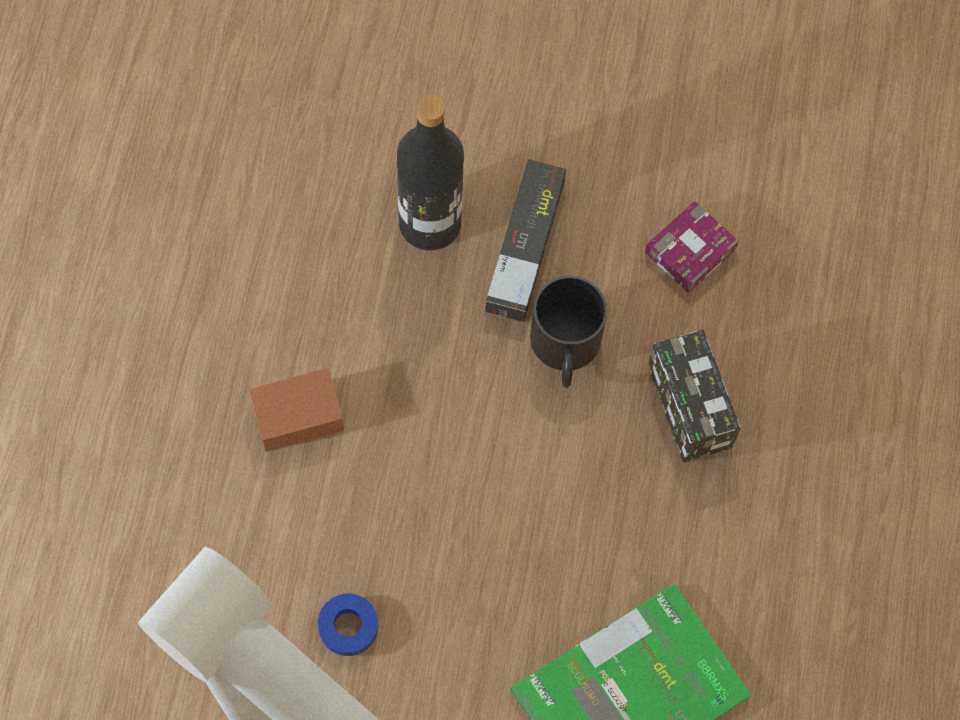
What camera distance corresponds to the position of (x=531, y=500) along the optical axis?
247.3 centimetres

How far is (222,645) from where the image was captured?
160.8cm

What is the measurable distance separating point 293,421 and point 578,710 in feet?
1.512

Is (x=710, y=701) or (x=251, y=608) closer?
(x=251, y=608)

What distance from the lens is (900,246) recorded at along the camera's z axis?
2.597m

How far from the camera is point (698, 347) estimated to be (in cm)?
246.4

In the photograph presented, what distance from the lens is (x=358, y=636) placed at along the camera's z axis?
2393 mm

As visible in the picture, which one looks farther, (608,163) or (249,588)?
(608,163)

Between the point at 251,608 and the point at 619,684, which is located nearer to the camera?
the point at 251,608

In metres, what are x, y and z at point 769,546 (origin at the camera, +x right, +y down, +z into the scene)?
(0.333, 0.215, 2.460)

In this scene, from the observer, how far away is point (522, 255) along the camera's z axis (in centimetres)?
254.0

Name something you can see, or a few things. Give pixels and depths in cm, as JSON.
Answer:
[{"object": "box", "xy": [691, 246], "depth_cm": 256.1}]

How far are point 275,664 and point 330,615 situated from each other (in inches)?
30.76

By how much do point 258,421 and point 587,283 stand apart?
0.411m

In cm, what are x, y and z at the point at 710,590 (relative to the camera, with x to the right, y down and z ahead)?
(26.3, 26.3, 244.0)

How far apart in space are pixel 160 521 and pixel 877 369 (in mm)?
861

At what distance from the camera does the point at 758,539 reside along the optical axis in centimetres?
246.3

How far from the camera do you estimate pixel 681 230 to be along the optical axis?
2568 mm
